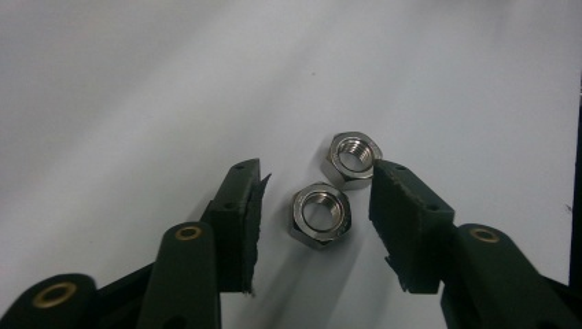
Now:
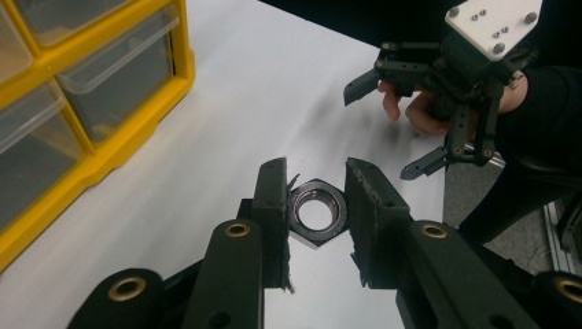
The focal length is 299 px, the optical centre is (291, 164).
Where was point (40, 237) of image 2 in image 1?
out of view
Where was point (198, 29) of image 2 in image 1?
out of view
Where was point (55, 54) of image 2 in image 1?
out of view
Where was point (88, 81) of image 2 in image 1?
out of view
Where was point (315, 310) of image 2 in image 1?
[356, 118]
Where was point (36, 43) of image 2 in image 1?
out of view
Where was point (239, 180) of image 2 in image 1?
out of view
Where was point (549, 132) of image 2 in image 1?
out of view
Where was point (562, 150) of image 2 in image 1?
out of view
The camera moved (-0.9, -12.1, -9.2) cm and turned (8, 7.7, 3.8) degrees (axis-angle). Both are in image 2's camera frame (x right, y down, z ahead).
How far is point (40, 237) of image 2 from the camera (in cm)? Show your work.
Match in image 1: out of view, so can't triangulate
Depth by eye ≈ 22.6 cm
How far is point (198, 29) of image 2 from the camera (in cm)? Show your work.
Match in image 1: out of view, so can't triangulate
Depth by eye ≈ 40.5 cm
